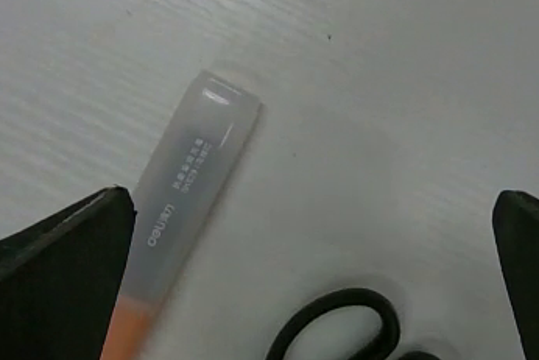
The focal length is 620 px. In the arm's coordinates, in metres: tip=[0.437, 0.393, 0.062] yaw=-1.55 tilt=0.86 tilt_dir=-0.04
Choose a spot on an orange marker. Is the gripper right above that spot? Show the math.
Orange marker: at (167, 237)
Spot straight below the gripper: (300, 181)
Offset right in the picture ≈ -0.041 m
Offset up in the picture ≈ -0.016 m
Picture right, in the arm's axes = (cos(yaw), sin(yaw)) = (cos(-1.55), sin(-1.55)) = (0.021, -1.000)
Picture up, in the arm's axes = (-sin(yaw), cos(yaw)) = (1.000, 0.021)
Move = offset right × picture right + offset up × picture up = -0.041 × (0.021, -1.000) + (-0.016) × (1.000, 0.021) = (-0.017, 0.041) m
Goal = tip + move = (0.437, 0.393) + (-0.017, 0.041) = (0.420, 0.434) m
Distance to move = √((-0.017)² + 0.041²) = 0.044 m
Lined up (within 0.02 m)? 0.044 ≥ 0.02, so no
